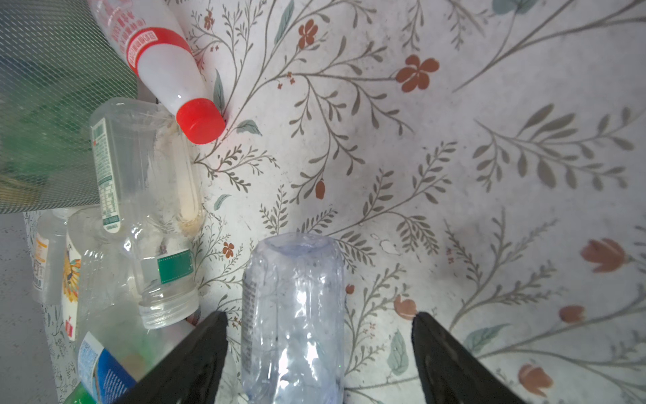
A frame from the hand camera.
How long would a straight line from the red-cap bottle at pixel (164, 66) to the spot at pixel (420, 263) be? 21.3 cm.
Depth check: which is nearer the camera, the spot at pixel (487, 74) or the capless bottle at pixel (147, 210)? The spot at pixel (487, 74).
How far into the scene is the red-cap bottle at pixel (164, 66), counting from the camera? 16.6 cm.
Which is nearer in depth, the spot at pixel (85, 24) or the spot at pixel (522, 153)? The spot at pixel (522, 153).
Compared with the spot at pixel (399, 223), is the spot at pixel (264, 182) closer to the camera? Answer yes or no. No.
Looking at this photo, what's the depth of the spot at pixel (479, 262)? 10.6 cm.
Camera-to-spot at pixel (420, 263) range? 11.9 cm.
